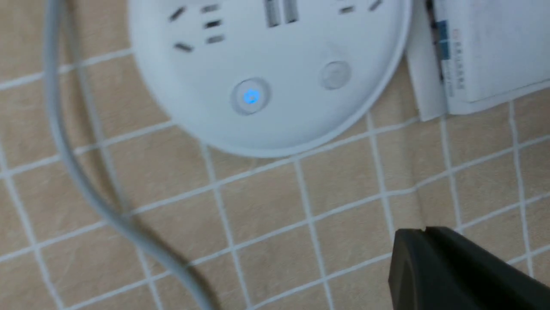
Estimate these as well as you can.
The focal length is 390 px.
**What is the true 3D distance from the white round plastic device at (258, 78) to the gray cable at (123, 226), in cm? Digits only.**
10.7

